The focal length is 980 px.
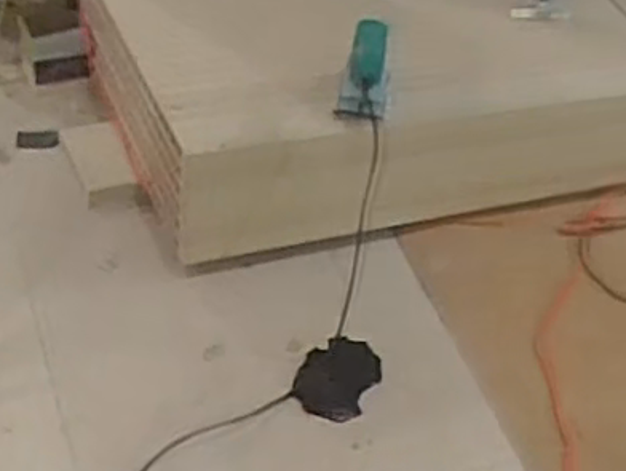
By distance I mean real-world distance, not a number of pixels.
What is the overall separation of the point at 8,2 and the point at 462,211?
145.7 cm

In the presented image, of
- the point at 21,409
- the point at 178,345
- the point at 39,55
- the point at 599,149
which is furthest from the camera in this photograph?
the point at 39,55

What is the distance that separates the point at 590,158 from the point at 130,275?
3.312 ft

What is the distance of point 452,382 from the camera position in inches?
67.94

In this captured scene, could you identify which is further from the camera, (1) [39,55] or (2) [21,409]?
(1) [39,55]

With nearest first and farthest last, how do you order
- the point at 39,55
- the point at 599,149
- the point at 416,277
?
the point at 416,277 < the point at 599,149 < the point at 39,55

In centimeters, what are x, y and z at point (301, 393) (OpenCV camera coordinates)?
(-1.8, 26.2, 164.9)

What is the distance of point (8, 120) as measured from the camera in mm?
2265

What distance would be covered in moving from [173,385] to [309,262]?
432 mm

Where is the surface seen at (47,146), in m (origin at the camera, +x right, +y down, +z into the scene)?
(-0.586, -0.200, 2.208)

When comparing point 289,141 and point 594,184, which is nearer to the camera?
point 289,141

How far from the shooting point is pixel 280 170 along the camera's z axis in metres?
1.800

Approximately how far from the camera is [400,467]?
1561mm

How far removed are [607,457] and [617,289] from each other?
1.472 ft

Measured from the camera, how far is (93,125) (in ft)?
7.295

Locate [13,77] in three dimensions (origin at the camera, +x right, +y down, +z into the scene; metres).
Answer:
(-0.719, -0.383, 2.403)

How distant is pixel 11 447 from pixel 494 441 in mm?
762

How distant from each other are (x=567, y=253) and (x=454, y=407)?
1.796ft

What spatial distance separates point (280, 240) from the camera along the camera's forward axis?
1907mm

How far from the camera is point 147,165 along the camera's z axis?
6.508 ft

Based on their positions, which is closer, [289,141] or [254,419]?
[254,419]

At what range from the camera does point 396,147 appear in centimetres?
187.4

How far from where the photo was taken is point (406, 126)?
186.8cm
